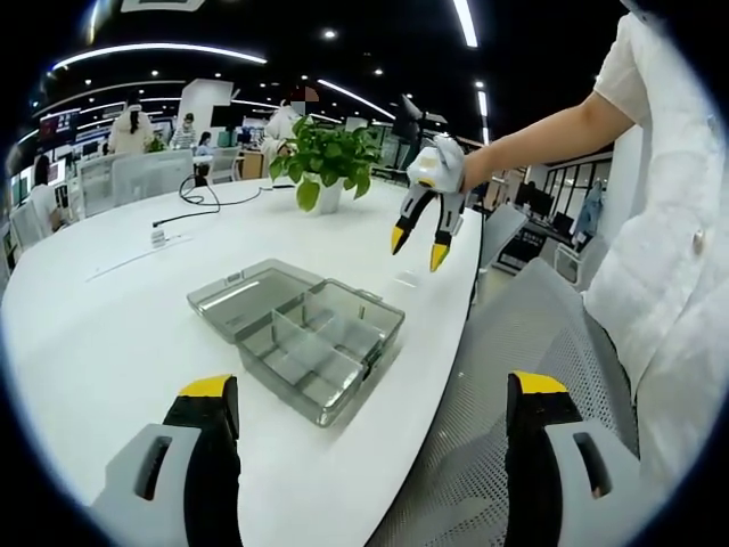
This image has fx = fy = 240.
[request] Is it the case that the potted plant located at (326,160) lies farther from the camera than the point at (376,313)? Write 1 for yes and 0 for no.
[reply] 1
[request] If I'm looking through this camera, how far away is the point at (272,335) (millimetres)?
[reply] It's roughly 250mm from the lens.
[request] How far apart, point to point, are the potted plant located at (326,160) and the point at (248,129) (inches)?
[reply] About 204.3in, straight-line.
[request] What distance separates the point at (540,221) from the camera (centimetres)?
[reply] Roughly 250.2cm.
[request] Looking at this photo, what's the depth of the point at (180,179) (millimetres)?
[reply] It's about 812mm away.
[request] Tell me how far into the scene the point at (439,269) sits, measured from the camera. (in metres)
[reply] The point at (439,269) sits about 0.547m away.
